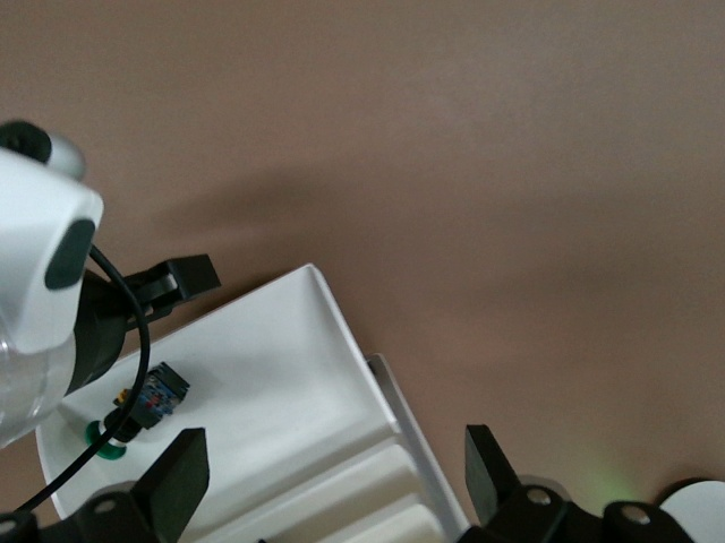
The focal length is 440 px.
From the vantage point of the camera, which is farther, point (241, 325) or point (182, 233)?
point (182, 233)

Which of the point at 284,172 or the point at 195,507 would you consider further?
the point at 284,172

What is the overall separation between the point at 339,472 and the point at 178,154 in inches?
12.64

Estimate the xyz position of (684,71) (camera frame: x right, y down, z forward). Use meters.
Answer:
(0.338, -0.213, 0.459)

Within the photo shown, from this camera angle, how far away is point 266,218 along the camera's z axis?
43.6cm

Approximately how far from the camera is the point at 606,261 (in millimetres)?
495

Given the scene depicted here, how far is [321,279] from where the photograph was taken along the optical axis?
36.7cm

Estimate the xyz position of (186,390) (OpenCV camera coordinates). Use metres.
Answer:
(-0.160, 0.106, 0.391)

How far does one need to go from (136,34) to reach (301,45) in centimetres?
14.6

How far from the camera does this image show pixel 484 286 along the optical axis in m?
0.48

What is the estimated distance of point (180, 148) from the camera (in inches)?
16.17

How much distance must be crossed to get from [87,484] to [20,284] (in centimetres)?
30.4

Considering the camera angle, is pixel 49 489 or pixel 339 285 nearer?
pixel 49 489

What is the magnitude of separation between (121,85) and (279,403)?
326mm

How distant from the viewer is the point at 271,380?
1.342 feet

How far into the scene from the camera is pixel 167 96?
1.312 ft

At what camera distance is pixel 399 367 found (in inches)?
19.28
